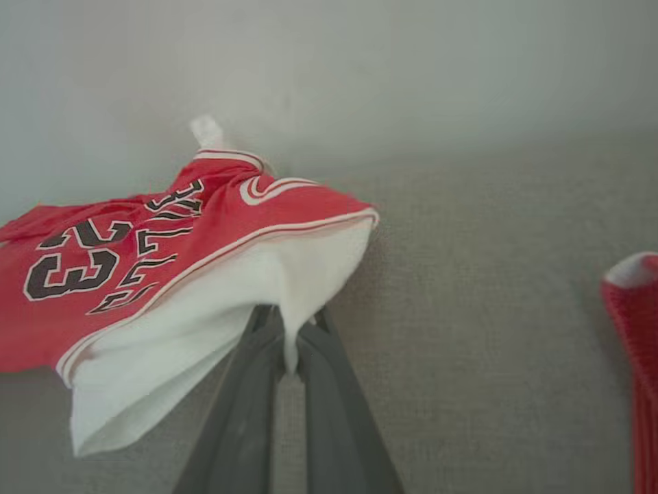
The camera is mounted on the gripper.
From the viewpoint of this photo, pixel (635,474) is 122 millimeters away.
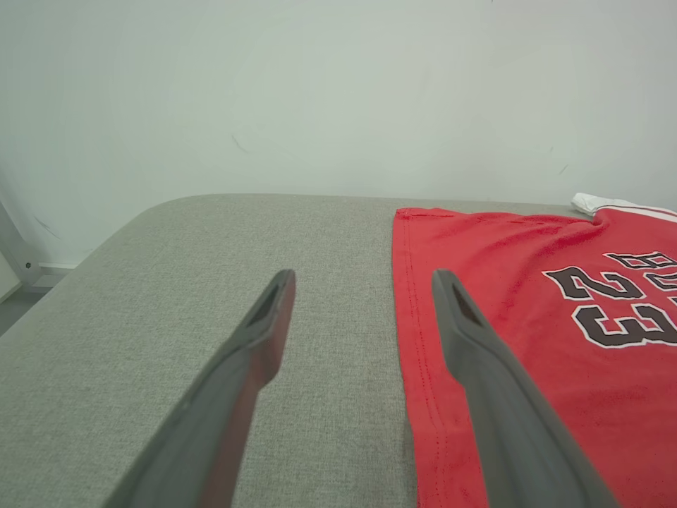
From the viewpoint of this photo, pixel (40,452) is 193 millimeters away.
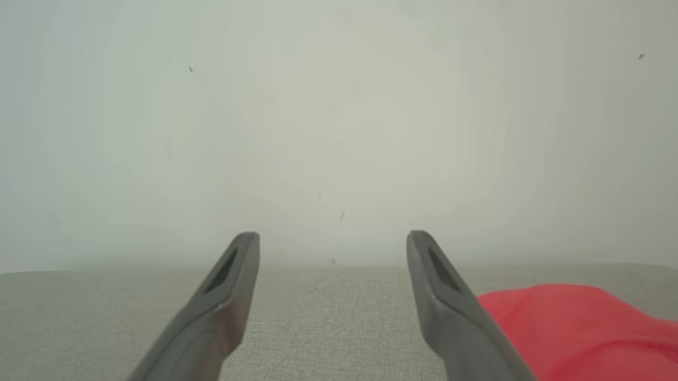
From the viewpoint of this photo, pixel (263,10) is 463 millimeters away.
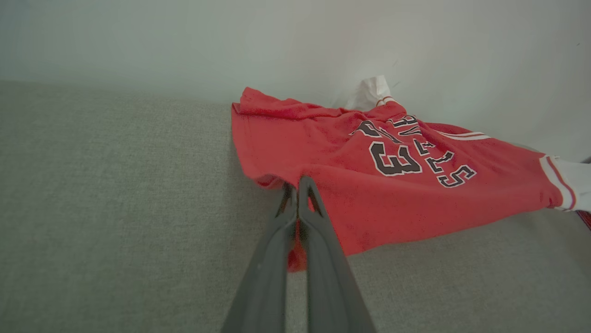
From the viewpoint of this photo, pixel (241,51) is 329 millimeters away.
